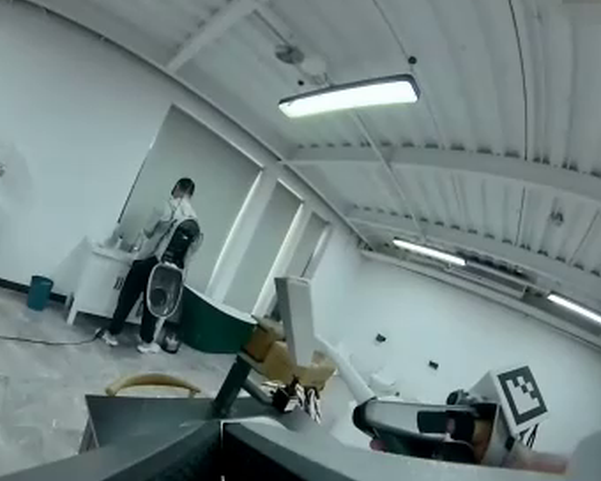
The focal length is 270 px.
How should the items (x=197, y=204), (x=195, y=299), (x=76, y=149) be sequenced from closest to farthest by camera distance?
1. (x=76, y=149)
2. (x=195, y=299)
3. (x=197, y=204)

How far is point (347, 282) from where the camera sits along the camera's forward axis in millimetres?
5353

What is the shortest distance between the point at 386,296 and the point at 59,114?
17.769ft

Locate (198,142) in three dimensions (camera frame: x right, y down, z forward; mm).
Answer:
(-1115, -1183, 2948)

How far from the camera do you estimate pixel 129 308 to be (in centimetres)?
193.2

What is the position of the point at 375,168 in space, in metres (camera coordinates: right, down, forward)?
(0.919, -0.867, 3.390)

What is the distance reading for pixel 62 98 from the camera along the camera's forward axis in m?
1.72

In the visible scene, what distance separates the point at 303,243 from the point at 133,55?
353.1 centimetres

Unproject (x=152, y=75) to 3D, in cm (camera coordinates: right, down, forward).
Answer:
(-137.5, -179.4, 234.7)

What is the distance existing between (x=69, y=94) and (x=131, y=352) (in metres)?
2.50

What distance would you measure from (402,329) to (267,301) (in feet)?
8.05

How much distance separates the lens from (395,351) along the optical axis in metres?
4.55

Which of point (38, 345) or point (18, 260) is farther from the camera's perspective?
point (18, 260)

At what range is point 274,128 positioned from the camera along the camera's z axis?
3347 millimetres

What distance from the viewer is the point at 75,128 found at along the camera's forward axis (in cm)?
186.7

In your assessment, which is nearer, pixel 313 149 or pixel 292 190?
pixel 313 149

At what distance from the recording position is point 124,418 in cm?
40.0

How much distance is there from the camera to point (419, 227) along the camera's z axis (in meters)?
3.81

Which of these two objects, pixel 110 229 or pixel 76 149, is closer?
pixel 76 149

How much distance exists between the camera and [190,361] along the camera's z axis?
7.596 ft

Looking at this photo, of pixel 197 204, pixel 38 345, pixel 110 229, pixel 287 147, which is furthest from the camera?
pixel 287 147

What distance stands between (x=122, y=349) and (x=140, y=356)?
175 mm

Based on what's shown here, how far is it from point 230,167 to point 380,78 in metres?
2.18
